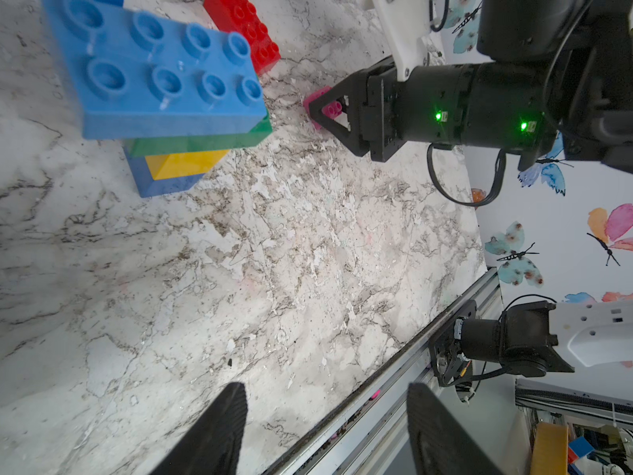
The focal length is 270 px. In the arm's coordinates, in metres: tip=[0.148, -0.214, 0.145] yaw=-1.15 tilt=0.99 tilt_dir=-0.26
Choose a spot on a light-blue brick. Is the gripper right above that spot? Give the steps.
Light-blue brick: pixel (156, 76)
Going straight down, the gripper lands at: (194, 352)
Offset right in the picture ≈ -0.062 m
Offset up in the picture ≈ 0.096 m
Picture right, in the arm's axes = (cos(yaw), sin(yaw)) = (cos(-1.15), sin(-1.15)) = (0.408, -0.913)
Picture up, in the arm's axes = (-sin(yaw), cos(yaw)) = (0.913, 0.408)
Move = offset right × picture right + offset up × picture up = -0.062 × (0.408, -0.913) + 0.096 × (0.913, 0.408) = (0.062, 0.096) m
Goal = tip + move = (0.148, -0.214) + (0.062, 0.096) = (0.210, -0.118) m
Distance to move = √(0.062² + 0.096²) = 0.114 m
Lined up (within 0.02 m)? 0.114 ≥ 0.02, so no
